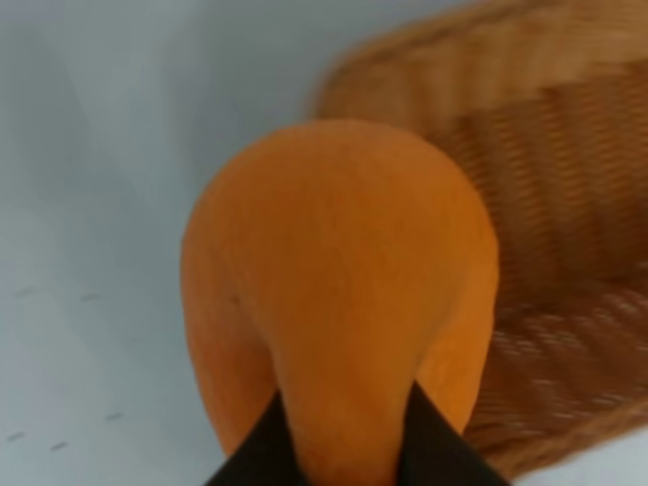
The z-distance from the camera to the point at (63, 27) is 32.5 cm.
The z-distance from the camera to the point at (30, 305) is 34.2 cm.
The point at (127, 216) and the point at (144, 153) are 3.6 cm apart.
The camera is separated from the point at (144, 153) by 33.4 cm.
